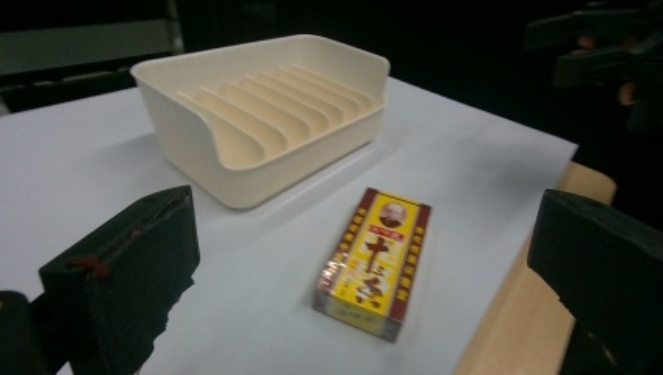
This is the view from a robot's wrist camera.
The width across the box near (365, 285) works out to 5.7 cm.
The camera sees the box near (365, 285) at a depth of 21.6 cm.
